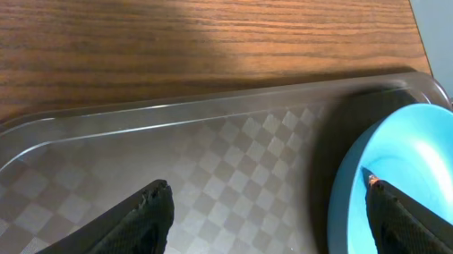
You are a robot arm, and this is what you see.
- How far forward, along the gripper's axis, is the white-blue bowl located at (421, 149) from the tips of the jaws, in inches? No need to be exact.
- 6in.
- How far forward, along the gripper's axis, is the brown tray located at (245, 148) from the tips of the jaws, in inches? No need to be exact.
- 4in.
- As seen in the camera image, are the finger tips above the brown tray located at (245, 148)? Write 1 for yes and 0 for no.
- 0.
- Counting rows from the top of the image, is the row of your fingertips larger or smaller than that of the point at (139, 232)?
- Smaller.
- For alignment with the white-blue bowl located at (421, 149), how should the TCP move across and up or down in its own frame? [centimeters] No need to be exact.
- Right by 15cm / down by 10cm.
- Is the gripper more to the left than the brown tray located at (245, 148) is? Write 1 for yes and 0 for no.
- 0
